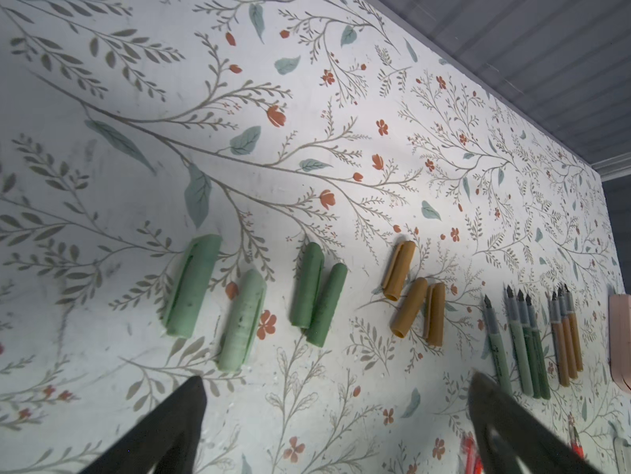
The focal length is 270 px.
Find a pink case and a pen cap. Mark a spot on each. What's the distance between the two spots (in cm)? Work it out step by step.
Pink case: at (628, 364), depth ~ 45.5 cm
Pen cap: at (396, 273), depth ~ 23.8 cm
Gap in the image plane ~ 48.2 cm
Depth gap = 45.5 - 23.8 = 21.7 cm
Total distance = sqrt(gap in the image plane**2 + depth gap**2) = sqrt(48.2**2 + 21.7**2) = 52.9 cm
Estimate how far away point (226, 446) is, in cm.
15.6
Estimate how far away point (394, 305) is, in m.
0.242
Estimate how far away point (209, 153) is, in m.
0.181
